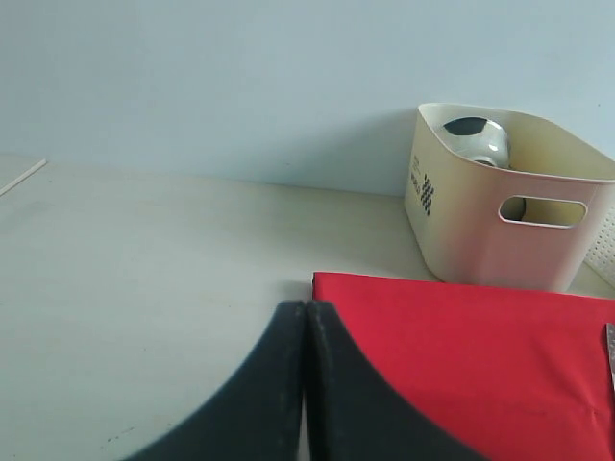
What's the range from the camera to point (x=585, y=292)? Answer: 524 mm.
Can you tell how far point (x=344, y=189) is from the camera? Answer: 700 mm.
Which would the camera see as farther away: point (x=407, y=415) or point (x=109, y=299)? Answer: Point (x=109, y=299).
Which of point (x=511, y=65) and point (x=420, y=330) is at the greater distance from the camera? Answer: Point (x=511, y=65).
